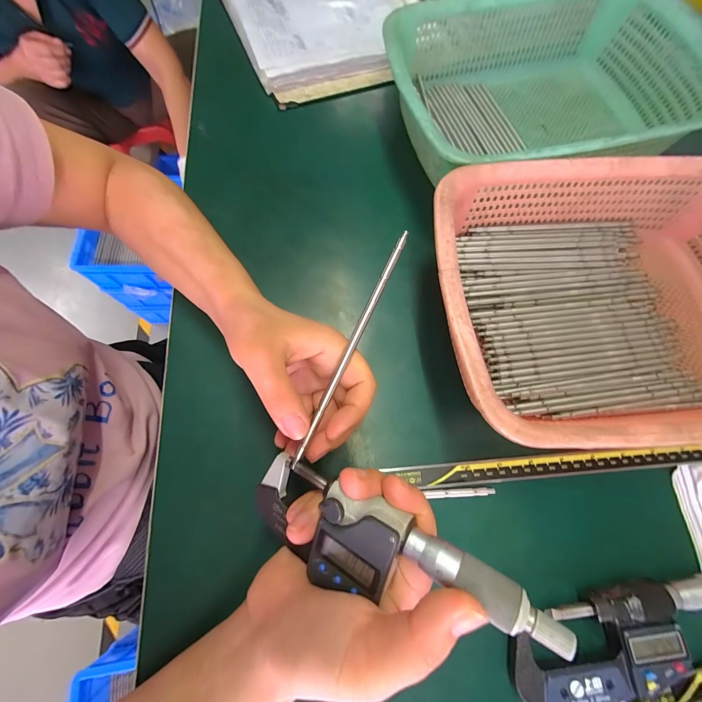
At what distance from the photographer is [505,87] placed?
0.40m

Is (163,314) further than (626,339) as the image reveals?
Yes

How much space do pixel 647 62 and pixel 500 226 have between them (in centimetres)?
26.5

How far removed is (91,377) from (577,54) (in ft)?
2.08

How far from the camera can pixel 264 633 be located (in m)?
0.15

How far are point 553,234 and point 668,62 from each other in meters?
0.23

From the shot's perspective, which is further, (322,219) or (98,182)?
(322,219)

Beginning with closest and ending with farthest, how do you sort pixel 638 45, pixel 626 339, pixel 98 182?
pixel 98 182
pixel 626 339
pixel 638 45

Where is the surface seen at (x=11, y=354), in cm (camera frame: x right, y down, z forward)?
(-20.7, 0.2, 19.1)

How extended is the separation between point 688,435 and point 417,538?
0.18m

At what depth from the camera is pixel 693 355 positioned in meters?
0.27

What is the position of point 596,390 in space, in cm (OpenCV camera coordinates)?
(19.6, 3.1, 25.1)

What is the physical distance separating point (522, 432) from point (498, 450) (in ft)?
0.24

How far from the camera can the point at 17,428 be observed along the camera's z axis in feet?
0.63

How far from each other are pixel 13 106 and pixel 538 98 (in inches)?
19.69

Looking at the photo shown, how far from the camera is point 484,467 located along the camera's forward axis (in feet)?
0.80

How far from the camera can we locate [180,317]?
26.2cm

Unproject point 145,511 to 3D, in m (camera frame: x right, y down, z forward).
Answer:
(-0.202, 0.158, 0.309)

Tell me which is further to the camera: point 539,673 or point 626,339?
point 626,339

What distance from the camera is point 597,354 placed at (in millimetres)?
265

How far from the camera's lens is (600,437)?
18.7 centimetres

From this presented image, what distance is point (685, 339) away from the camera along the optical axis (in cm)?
28.1

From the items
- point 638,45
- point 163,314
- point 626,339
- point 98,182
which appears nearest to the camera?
point 98,182
